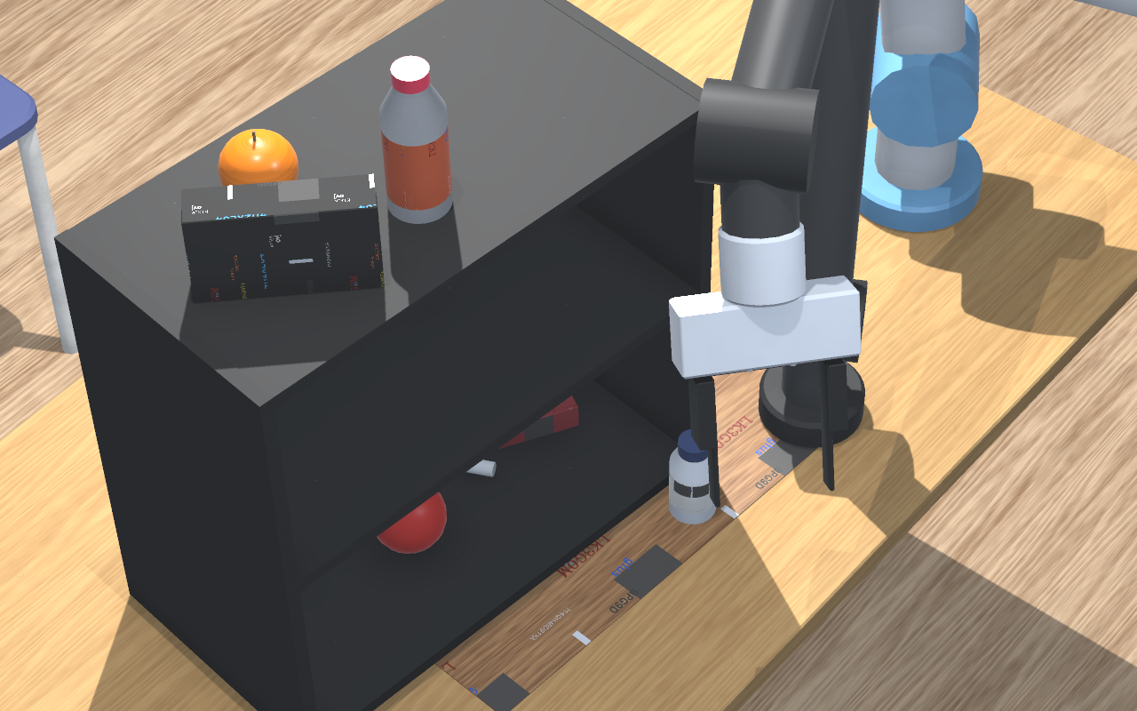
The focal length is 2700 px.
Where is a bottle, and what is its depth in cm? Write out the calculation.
Position in the image: (415, 145)
Opposite edges: (382, 142), (448, 137)
Apparent size = √((448 - 382)² + (142 - 137)²) = 66 px
Real size ≈ 5.1 cm
Depth = focal length · real size / apparent size = 2700 · 5.1 / 66 = 208.6 cm
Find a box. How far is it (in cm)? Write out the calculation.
Position in the image: (282, 238)
Opposite edges: (185, 246), (379, 230)
Apparent size = √((379 - 185)² + (246 - 230)²) = 195 px
Real size ≈ 14.8 cm
Depth = focal length · real size / apparent size = 2700 · 14.8 / 195 = 204.9 cm
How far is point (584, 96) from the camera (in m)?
2.253
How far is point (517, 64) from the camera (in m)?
2.283
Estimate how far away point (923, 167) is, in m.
2.760
